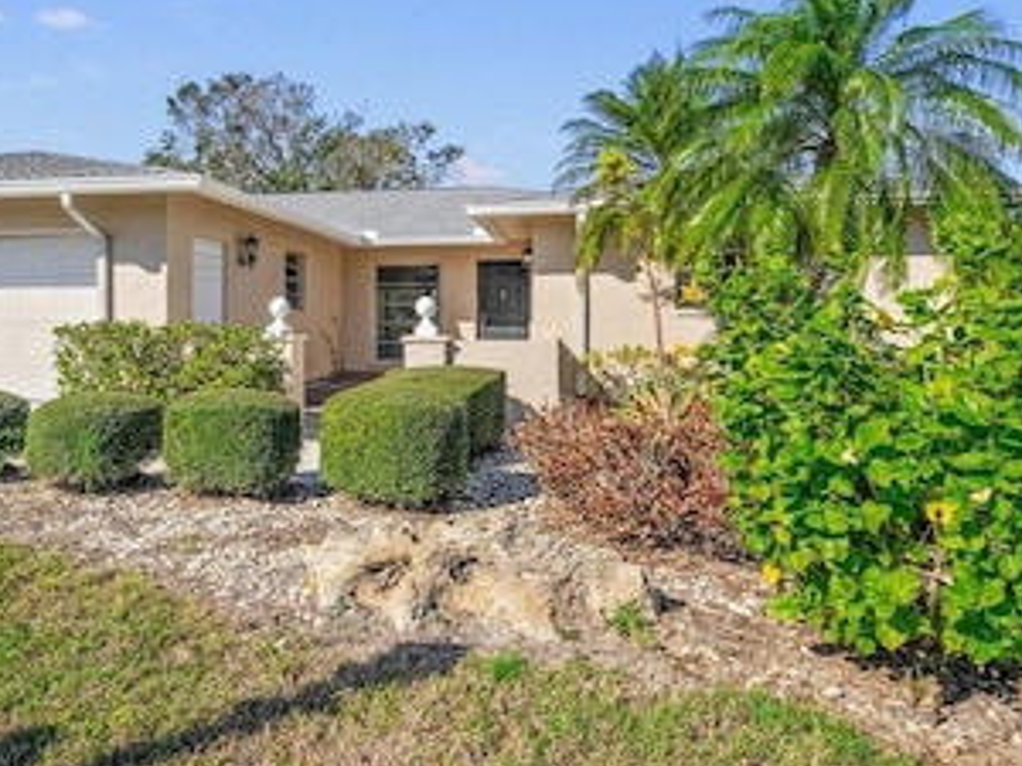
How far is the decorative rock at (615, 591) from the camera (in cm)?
480.3
